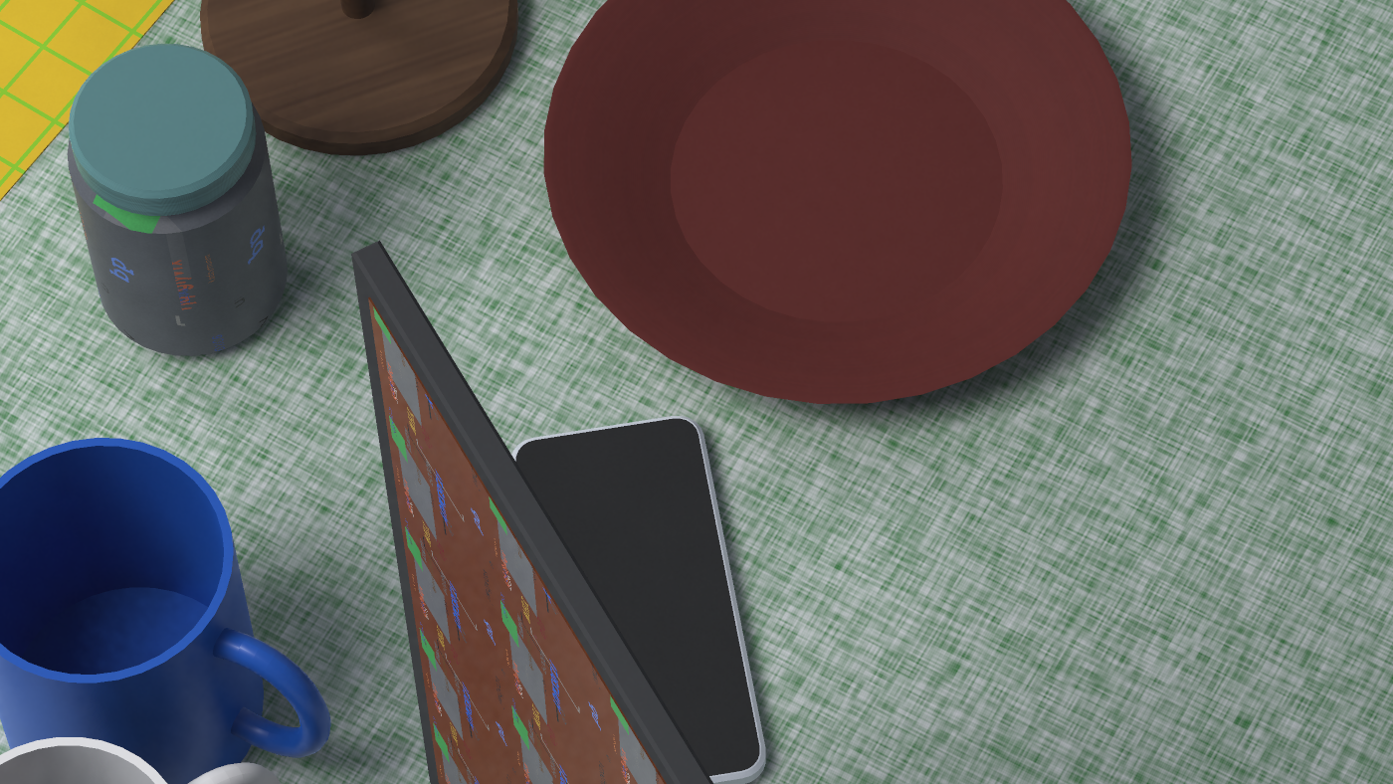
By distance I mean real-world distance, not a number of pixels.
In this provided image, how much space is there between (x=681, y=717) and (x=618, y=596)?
0.166ft

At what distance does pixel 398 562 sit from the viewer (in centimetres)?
132.2

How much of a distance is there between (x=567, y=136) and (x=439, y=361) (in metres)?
0.531

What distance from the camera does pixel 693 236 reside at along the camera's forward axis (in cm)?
168.6

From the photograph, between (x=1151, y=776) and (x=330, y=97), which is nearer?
(x=1151, y=776)

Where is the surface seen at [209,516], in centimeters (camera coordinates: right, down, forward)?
(-15.8, 4.1, 153.7)

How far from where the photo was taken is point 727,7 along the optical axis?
1724mm

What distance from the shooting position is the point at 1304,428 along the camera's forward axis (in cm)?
164.8

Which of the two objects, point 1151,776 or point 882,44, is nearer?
point 1151,776

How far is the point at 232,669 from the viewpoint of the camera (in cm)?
154.1

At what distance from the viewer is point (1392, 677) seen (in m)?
1.601

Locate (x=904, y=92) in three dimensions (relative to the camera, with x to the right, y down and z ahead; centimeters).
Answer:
(7.6, -10.9, 171.5)

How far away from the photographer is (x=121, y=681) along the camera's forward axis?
1492 millimetres

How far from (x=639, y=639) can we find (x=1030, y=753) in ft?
0.451

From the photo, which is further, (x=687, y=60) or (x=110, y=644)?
(x=687, y=60)

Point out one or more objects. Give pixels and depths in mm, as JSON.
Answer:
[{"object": "jar", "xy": [176, 199], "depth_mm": 1578}, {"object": "mug", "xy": [124, 598], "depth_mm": 1617}]

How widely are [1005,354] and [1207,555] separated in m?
0.098

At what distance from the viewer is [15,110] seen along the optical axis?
5.641 ft
